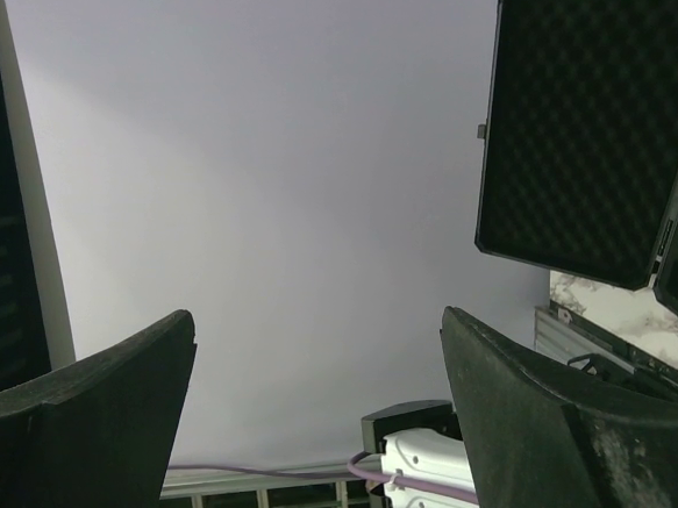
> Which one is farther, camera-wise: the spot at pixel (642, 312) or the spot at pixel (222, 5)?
the spot at pixel (222, 5)
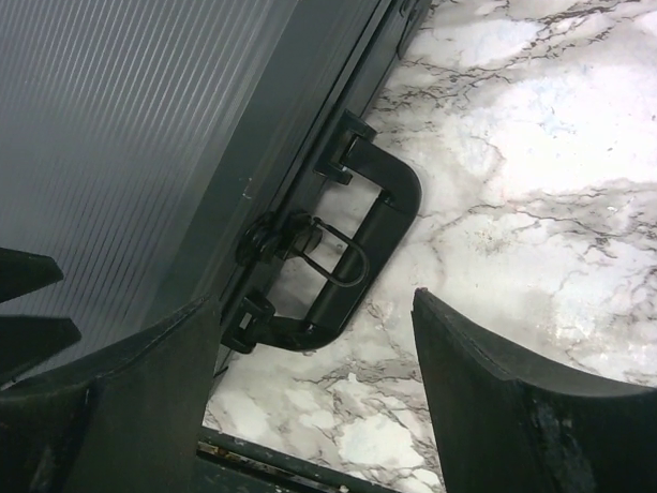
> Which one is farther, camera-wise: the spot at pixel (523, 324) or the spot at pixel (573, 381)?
the spot at pixel (523, 324)
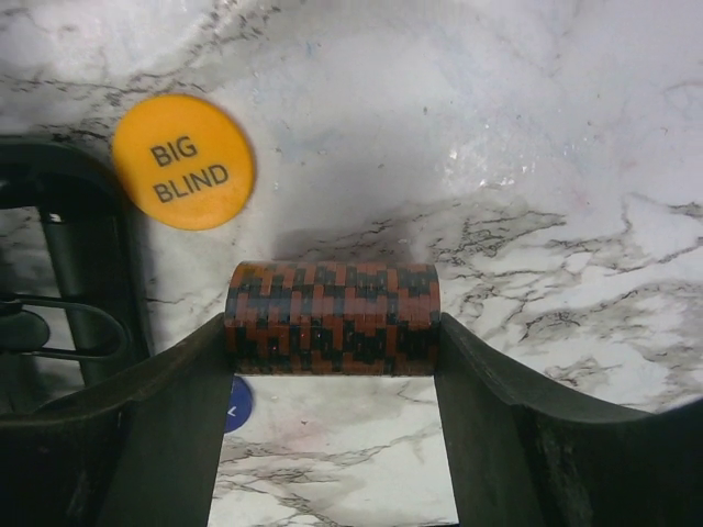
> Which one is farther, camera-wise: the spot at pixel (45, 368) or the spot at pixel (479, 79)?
the spot at pixel (45, 368)
